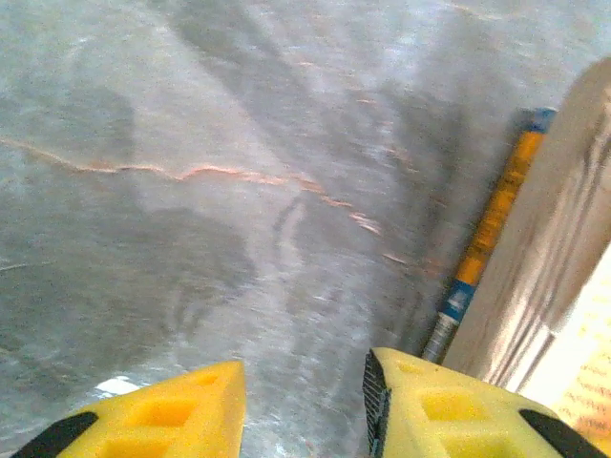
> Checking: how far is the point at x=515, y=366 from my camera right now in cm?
10.7 centimeters
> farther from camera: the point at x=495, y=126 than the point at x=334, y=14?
yes
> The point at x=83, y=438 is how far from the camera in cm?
5.5 centimeters
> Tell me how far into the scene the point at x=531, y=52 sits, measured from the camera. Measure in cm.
15.8 centimeters
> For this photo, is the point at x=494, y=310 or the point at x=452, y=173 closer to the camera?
the point at x=494, y=310
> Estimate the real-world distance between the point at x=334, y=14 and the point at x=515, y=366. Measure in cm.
11.4 centimeters
